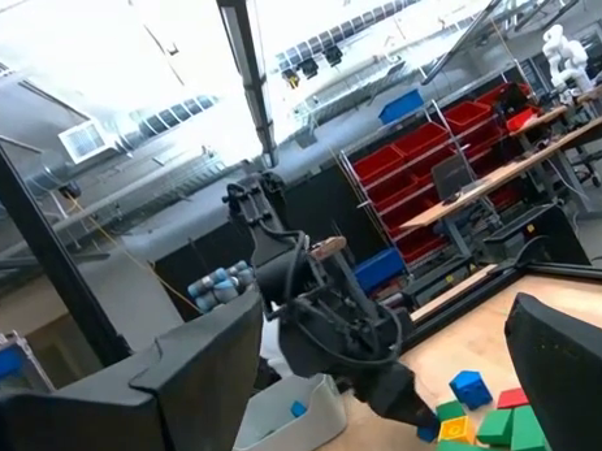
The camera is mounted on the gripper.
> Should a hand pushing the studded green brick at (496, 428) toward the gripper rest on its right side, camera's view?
Yes
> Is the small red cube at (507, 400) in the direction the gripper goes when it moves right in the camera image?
Yes
